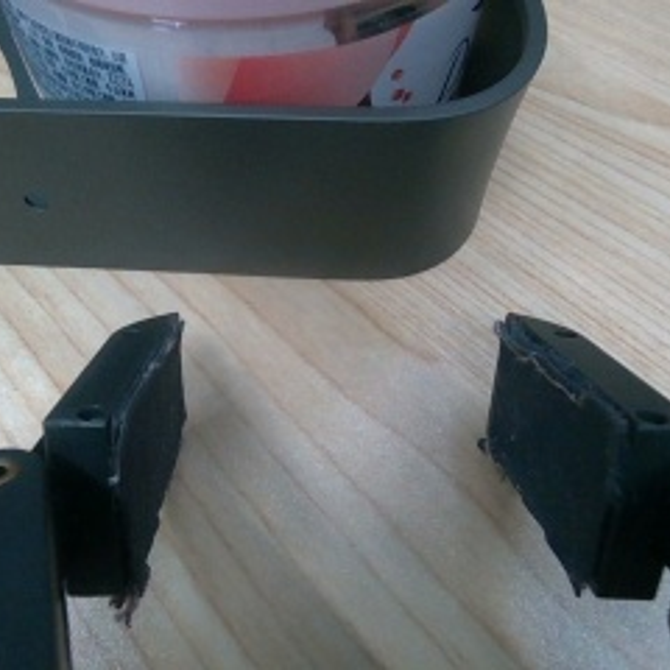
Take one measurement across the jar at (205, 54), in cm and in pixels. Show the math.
Physical size ≈ 7.7 cm
Opposite edges: (20, 54), (467, 54)
Size in pixels = 467 − 20 = 447 px
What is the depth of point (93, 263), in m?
0.125
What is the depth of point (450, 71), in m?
0.107
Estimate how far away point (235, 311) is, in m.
0.121
